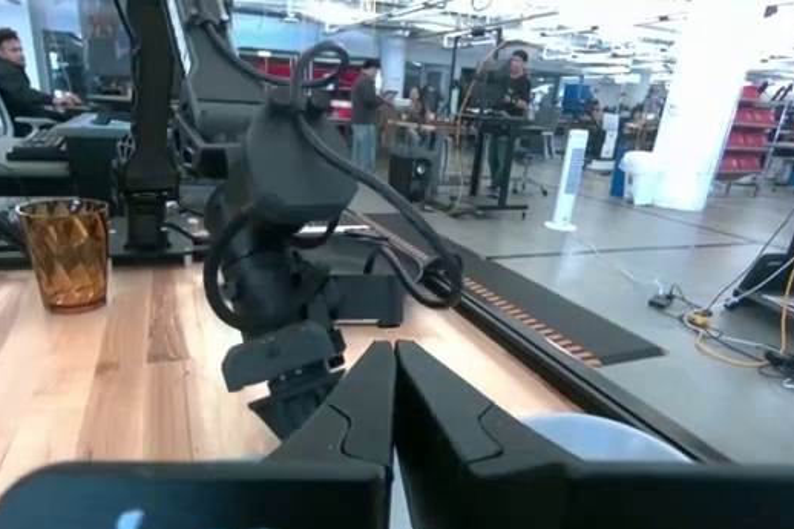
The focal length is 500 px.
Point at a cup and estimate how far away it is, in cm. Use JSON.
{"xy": [65, 223], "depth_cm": 50.7}
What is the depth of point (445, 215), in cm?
470.1
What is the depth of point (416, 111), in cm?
494.2
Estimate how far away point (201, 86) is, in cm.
35.5
